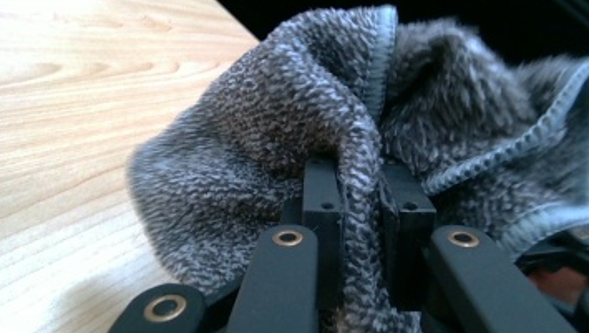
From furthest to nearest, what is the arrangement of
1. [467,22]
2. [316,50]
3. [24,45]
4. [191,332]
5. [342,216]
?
[467,22]
[24,45]
[316,50]
[342,216]
[191,332]

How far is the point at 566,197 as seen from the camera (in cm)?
8.3

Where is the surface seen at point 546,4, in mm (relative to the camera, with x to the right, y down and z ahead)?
(666, -430, 915)

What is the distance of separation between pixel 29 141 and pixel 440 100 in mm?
218

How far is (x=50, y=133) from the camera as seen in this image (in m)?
0.220

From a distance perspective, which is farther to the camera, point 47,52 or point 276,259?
point 47,52

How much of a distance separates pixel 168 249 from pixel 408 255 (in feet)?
0.268

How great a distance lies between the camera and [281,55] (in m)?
0.102

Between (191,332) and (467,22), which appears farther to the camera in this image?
(467,22)

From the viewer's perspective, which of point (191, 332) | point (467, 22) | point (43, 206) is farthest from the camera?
point (467, 22)

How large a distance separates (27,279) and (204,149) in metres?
0.105

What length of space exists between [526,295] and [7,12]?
1.161 ft

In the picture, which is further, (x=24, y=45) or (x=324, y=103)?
(x=24, y=45)

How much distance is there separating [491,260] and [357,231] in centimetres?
3.1

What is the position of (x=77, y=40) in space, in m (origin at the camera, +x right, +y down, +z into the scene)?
(-0.173, -0.100, 0.298)

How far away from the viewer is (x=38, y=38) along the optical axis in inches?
10.75

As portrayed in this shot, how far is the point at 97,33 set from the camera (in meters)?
0.320

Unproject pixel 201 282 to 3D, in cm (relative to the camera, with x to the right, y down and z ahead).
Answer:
(-2.9, 3.6, 11.3)

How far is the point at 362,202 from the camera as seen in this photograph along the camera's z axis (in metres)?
0.088

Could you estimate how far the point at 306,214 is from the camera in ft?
0.259

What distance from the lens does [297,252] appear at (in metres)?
0.067

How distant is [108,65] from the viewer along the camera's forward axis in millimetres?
299

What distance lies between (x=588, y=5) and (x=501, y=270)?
118.8 centimetres
